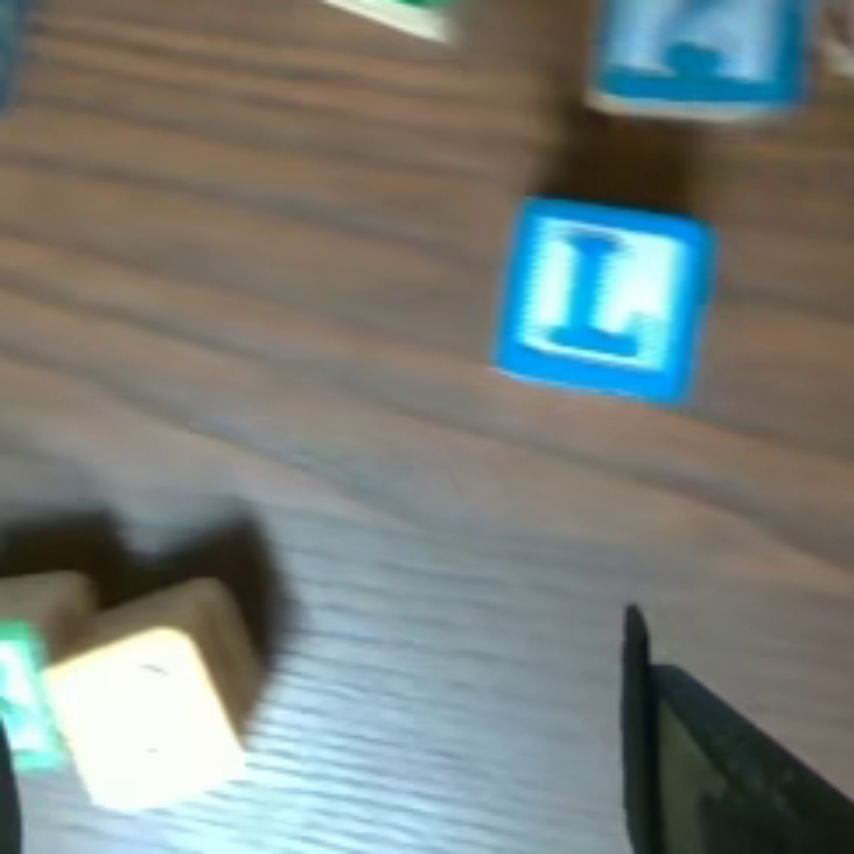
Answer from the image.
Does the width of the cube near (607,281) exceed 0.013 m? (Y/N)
Y

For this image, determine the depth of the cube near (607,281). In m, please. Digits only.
0.186

